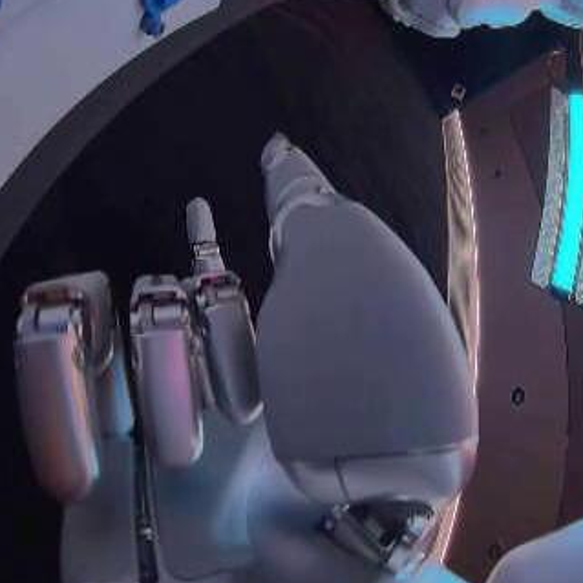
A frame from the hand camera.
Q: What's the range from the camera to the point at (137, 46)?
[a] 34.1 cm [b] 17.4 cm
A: b
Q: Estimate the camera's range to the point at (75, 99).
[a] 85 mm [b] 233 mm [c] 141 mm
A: c
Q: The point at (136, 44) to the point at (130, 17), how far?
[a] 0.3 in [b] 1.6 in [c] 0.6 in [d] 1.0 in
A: b
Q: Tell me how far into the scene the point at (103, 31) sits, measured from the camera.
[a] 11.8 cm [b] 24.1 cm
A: a
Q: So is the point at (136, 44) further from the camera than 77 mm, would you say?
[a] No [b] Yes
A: b
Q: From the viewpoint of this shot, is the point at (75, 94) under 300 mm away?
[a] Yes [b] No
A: a
